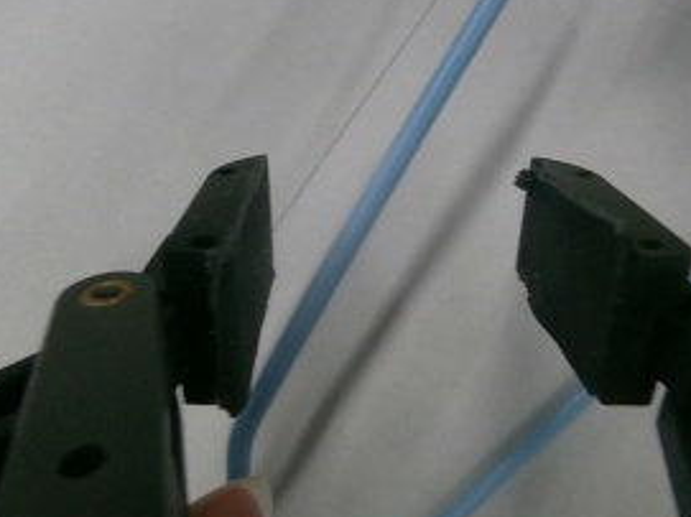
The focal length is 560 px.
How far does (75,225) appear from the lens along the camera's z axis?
141mm

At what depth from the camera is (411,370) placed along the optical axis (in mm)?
131

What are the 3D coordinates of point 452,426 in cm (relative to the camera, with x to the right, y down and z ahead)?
(2.5, 3.9, 12.8)

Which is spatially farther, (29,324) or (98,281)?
(29,324)

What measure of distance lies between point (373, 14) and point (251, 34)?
35 millimetres

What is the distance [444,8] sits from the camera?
157 millimetres

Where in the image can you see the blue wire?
(381, 187)

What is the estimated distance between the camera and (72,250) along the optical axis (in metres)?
0.140

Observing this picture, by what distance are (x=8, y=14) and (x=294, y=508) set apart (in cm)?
15.5

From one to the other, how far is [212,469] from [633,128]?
13.8 centimetres

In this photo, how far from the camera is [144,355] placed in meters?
0.068

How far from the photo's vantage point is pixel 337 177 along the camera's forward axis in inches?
5.68

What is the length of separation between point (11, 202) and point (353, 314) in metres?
0.092

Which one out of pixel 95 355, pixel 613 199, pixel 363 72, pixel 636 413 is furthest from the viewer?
pixel 363 72

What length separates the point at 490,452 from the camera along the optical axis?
12.6 centimetres

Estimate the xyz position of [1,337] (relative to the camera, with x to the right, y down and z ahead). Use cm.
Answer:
(-8.2, 1.9, 13.4)

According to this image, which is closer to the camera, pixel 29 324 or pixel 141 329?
pixel 141 329

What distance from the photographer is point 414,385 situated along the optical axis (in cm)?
13.0
